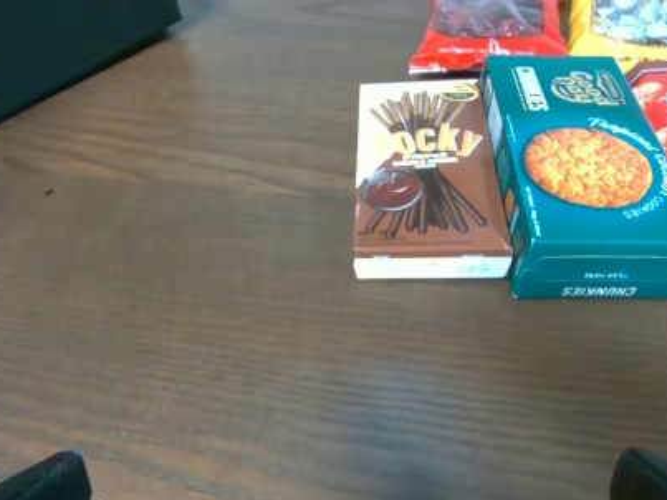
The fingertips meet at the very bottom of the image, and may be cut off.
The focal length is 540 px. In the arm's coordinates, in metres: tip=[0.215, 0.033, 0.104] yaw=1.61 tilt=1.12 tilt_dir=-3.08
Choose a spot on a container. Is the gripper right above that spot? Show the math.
Container: pixel (0, 48)
Going straight down, the gripper lands: below the picture
Error right in the picture: about -0.226 m
Error up in the picture: about 0.306 m
Picture right, in the arm's axes = (cos(yaw), sin(yaw)) = (cos(1.61), sin(1.61)) = (-0.039, 0.999)
Picture up, in the arm's axes = (-sin(yaw), cos(yaw)) = (-0.999, -0.039)
Move = error right * picture right + error up * picture up = -0.226 * (-0.039, 0.999) + 0.306 * (-0.999, -0.039) = (-0.297, -0.238) m
New position = tip + move = (0.215, 0.033) + (-0.297, -0.238) = (-0.082, -0.205) m
Length of the move = sqrt((-0.297)^2 + (-0.238)^2) = 0.381 m
Lined up (within 0.02 m)? 0.381 >= 0.02, so no
